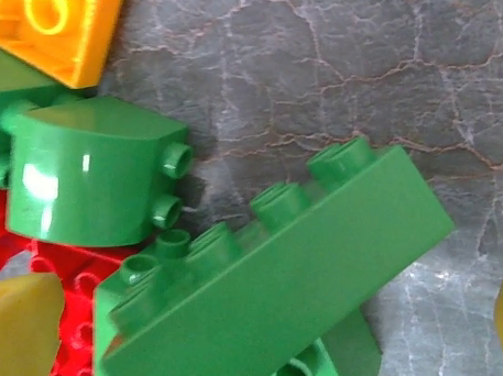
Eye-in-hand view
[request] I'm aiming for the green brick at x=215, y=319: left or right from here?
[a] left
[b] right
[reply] a
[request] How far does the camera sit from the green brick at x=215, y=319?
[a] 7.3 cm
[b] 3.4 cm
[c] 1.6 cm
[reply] a
